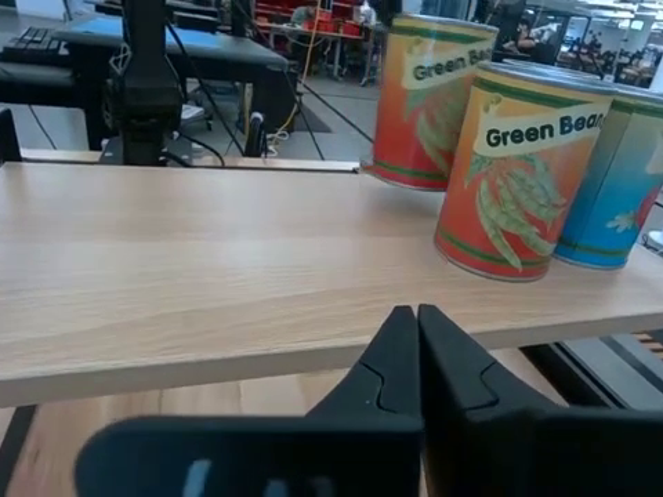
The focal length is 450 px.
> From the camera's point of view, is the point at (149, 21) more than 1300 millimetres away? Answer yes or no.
No.
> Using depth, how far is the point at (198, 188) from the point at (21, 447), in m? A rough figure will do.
Best guess: 0.19 metres.
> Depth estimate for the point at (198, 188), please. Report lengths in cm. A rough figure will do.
29 centimetres.
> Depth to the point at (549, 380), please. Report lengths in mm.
Roughly 403 millimetres.
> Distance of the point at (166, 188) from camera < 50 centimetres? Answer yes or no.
Yes.
